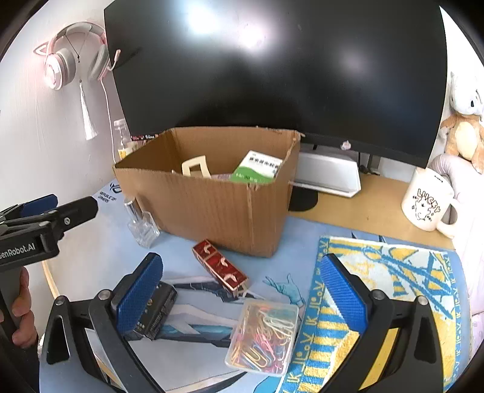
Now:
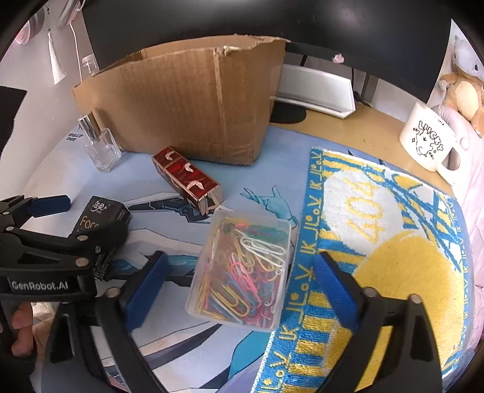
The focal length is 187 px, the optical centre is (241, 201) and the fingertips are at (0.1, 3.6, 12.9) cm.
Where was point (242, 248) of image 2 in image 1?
[264, 324]
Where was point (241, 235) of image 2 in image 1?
[263, 315]
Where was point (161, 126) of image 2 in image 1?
[200, 224]
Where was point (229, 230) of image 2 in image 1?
[255, 312]
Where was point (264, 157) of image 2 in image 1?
[281, 249]
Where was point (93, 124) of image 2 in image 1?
[136, 208]
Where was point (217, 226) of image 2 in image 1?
[247, 308]
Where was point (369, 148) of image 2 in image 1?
[371, 225]
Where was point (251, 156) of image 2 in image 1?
[272, 251]
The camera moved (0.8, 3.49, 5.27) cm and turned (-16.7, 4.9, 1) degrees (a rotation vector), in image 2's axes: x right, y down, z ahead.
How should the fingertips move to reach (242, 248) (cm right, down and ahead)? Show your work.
Same point in image 1: (264, 324)
Lens distortion: too large to triangulate
Estimated depth ≈ 10.8 cm
Right of the camera = (x - centre x) · depth / focal length = (242 - 241) · 10.8 / 187 = 0.1 cm
Down from the camera = (y - centre y) · depth / focal length = (248 - 201) · 10.8 / 187 = 2.7 cm
From the fingertips = (right, down, depth) - fingertips = (0.1, 2.7, 10.8) - (0.1, 3.6, 12.9) = (0.0, -0.9, -2.1) cm
Would the fingertips close on that exact spot? maybe
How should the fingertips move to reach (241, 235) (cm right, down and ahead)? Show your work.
Same point in image 1: (263, 315)
Lens distortion: too large to triangulate
Estimated depth ≈ 11.3 cm
Right of the camera = (x - centre x) · depth / focal length = (241 - 241) · 11.3 / 187 = 0.0 cm
Down from the camera = (y - centre y) · depth / focal length = (235 - 201) · 11.3 / 187 = 2.1 cm
From the fingertips = (right, down, depth) - fingertips = (0.0, 2.1, 11.3) - (0.1, 3.6, 12.9) = (-0.1, -1.5, -1.6) cm
Would the fingertips close on that exact spot? no
